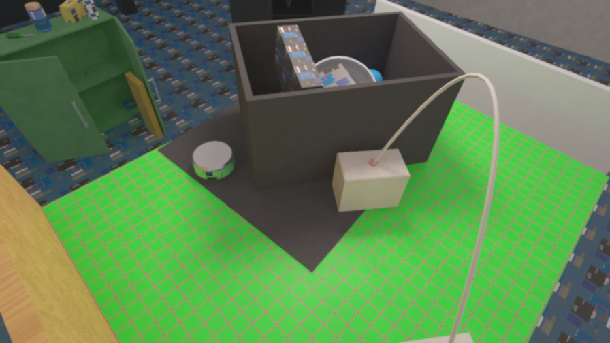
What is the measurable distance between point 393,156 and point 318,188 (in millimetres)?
163

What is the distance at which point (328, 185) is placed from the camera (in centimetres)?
67.8

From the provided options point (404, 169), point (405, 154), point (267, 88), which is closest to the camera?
point (404, 169)

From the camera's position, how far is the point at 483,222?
0.350 meters

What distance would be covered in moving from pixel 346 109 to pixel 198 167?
0.311 m

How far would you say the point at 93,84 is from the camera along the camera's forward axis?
6.328 feet

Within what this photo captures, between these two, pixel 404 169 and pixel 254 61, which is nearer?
pixel 404 169

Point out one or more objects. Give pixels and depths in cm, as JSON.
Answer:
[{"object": "box", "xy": [294, 61], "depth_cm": 56.0}, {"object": "can", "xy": [213, 160], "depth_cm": 66.3}]

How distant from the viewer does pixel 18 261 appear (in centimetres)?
31.2

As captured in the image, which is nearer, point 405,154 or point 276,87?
point 405,154

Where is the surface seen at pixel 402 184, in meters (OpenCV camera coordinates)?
(0.176, 0.024, 0.595)

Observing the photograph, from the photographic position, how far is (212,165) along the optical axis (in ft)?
2.144

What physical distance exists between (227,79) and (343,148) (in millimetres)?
2162

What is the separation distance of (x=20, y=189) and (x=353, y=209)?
0.580 meters

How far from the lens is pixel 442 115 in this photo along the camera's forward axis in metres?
0.632

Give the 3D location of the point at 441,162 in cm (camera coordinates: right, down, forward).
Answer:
(30.6, -2.1, 73.9)

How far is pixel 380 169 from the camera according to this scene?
1.912 feet

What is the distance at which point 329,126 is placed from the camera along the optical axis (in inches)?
22.75
